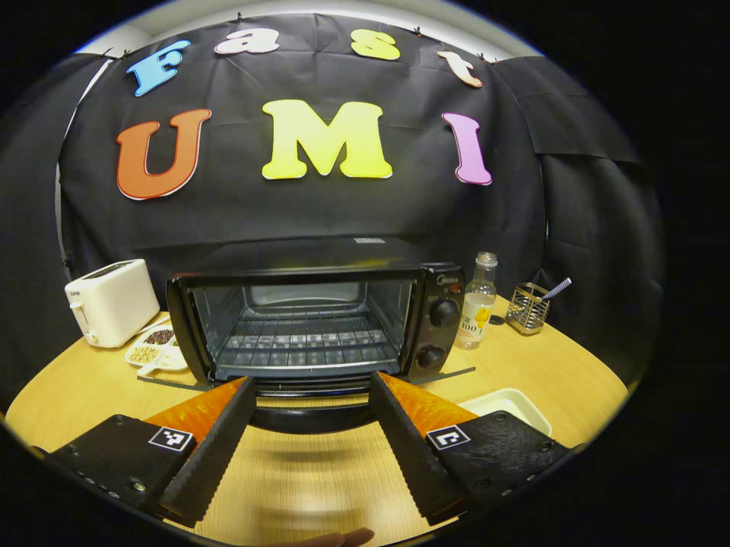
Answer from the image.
Query: Compare the depth of the spot at (245, 267) and the spot at (397, 445). Which is farther? Answer in a sentence.
Result: That would be the spot at (245, 267).
Query: From this vantage point, how far off is the spot at (169, 393)? No need to be exact. Tell me briefly.
Result: Somewhere near 212 millimeters.
Query: Which is more close to camera, the spot at (230, 134) or the spot at (130, 281)? Answer in a sentence.
Result: It looks like the spot at (130, 281) is nearer.
Query: does the camera sit more than 700 millimeters from the spot at (335, 347)
Return a boolean.
Result: False
Query: Range to the spot at (358, 301)? No need to be exact. Answer in a sentence.
Result: It's roughly 449 millimeters from the lens.
Query: Distance between the spot at (169, 393) and the spot at (130, 281) please
No need to be exact. Answer in a sentence.
Result: It comes to 286 millimeters.
Query: If you stretched a string from the spot at (397, 445) straight to the spot at (230, 134), how long would it be? No need to be exact. Answer in a sentence.
Result: I'd say 688 millimeters.
